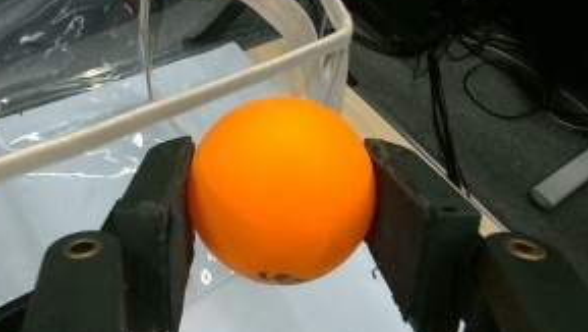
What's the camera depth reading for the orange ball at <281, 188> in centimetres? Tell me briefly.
Approximately 7.9cm.

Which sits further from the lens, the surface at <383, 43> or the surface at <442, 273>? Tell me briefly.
Looks like the surface at <383, 43>.

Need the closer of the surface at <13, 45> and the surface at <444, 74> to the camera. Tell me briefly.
The surface at <13, 45> is closer to the camera.

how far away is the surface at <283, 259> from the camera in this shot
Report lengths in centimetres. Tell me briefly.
The camera is 8.1cm from the surface at <283, 259>.

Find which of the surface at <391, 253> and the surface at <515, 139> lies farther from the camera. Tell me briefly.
The surface at <515, 139> is deeper.

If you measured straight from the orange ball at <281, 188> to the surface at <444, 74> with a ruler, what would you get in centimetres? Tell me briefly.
167.0cm or so.

